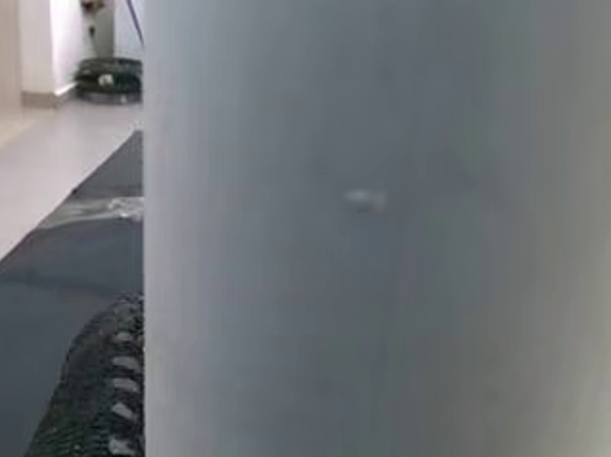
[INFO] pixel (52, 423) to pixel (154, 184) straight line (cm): 2.3
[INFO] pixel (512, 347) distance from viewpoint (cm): 5.5
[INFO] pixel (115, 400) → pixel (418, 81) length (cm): 3.7
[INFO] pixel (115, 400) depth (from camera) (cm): 6.6
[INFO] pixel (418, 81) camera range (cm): 5.1
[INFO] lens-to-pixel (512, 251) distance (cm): 5.4
